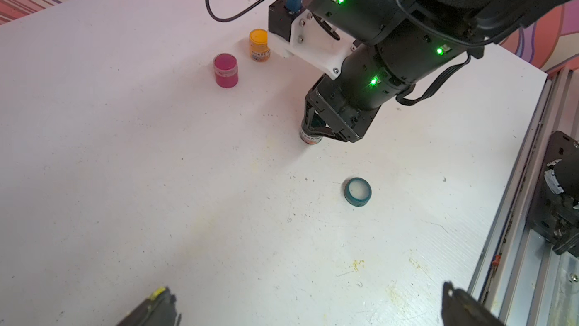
1. With y pointing up, when moving the mouse from the lid @ (357,192) to the orange jar @ (258,45), is the vertical offset positive or negative?
positive
2. If someone looked at this image through the back of the sheet, on which side of the lid @ (357,192) would they see the pink jar @ (226,71), left or right?
right
3. Packing a shelf left to right in the order shown in the photo, does the lid @ (357,192) go in after or before the pink jar @ (226,71)?
after
